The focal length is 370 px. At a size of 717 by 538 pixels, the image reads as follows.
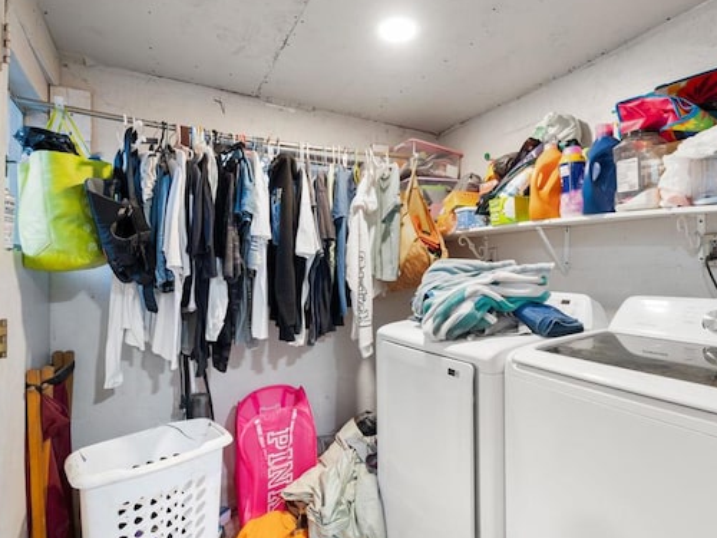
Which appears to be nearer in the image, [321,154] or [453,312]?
[453,312]

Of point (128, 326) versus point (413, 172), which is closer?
point (128, 326)

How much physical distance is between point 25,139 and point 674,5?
255cm

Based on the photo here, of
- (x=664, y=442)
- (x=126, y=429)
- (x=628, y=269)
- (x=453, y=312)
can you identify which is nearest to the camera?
(x=664, y=442)

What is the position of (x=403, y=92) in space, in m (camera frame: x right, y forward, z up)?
(0.28, 2.18, 1.04)

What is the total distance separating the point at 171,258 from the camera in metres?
1.56

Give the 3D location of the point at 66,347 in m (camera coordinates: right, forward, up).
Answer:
(-1.34, 1.86, -0.36)

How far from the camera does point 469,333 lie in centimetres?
136

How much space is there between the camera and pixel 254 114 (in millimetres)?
2242

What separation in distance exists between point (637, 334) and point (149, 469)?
180cm

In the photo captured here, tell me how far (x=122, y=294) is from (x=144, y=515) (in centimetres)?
86

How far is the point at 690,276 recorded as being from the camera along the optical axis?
55.0 inches

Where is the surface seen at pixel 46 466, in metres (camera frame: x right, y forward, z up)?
(-1.17, 1.54, -0.75)

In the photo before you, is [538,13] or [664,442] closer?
[664,442]

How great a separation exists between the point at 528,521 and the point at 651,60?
187cm

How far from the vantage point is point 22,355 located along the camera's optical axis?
1426 mm

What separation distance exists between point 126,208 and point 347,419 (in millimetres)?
1751

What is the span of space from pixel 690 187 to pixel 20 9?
2.33 m

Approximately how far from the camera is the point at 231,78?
2033 mm

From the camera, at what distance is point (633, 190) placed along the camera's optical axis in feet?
4.31

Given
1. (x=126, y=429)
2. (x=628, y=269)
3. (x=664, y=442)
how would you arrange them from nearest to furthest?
(x=664, y=442) → (x=628, y=269) → (x=126, y=429)

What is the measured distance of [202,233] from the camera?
1.64 meters

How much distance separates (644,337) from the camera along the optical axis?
123 centimetres
